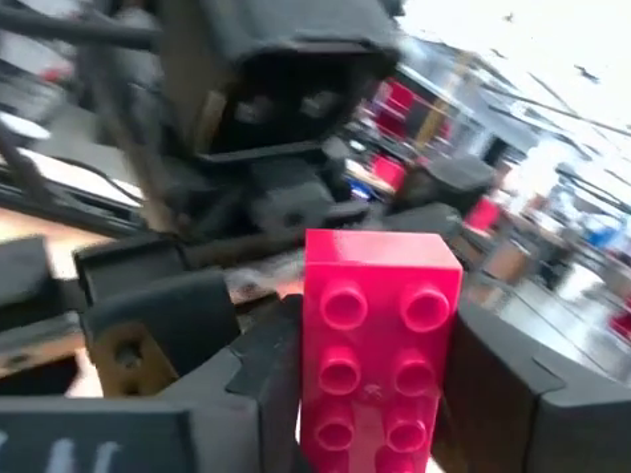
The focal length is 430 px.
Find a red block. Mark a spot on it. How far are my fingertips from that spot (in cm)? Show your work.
Where the fingertips would meet: at (362, 309), depth ≈ 10.9 cm
Red block: at (381, 281), depth ≈ 8.2 cm
Forward = object depth − fingertip depth = 8.2 − 10.9 = -2.7 cm
Right of the fingertips ≈ 0.1 cm
Down from the fingertips ≈ -1.0 cm
Straight-line distance = √(forward² + right² + down²) = √((-2.7)² + 0.1² + (-1.0)²) = 2.9 cm
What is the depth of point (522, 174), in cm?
334.6
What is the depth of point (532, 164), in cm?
332.7
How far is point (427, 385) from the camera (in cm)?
8.6
